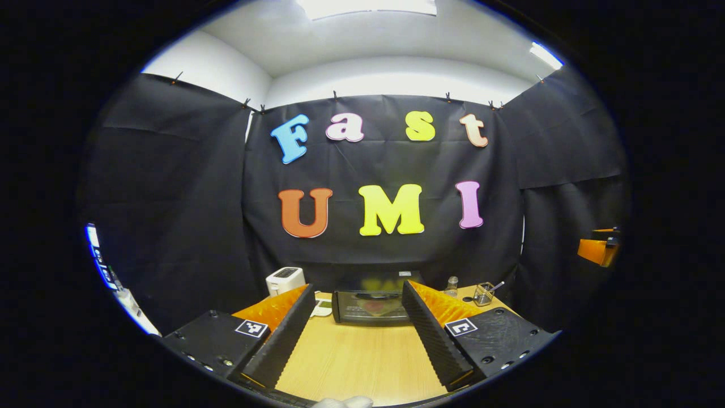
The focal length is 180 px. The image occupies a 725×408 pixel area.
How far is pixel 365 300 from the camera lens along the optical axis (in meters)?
0.529

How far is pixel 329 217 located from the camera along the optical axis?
0.906 meters

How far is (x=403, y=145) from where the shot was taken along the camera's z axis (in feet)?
2.995

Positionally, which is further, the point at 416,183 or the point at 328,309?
the point at 416,183

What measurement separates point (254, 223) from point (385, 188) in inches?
29.19

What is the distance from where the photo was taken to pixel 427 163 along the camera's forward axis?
2.944ft

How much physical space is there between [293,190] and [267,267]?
1.759 feet

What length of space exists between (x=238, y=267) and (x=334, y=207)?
66.1cm

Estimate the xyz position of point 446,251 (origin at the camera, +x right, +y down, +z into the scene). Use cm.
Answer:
(44.2, 25.0, 83.3)

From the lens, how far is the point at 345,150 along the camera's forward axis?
0.933 m

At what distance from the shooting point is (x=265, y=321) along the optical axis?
75mm

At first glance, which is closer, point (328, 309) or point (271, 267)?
point (328, 309)

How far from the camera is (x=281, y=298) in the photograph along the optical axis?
10.8 centimetres

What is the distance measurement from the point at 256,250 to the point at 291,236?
0.258m

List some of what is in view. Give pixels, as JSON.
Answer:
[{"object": "table", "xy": [351, 363]}]

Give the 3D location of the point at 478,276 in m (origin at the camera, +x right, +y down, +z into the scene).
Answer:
(0.682, 0.445, 0.806)

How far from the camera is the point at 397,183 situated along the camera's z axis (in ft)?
2.968
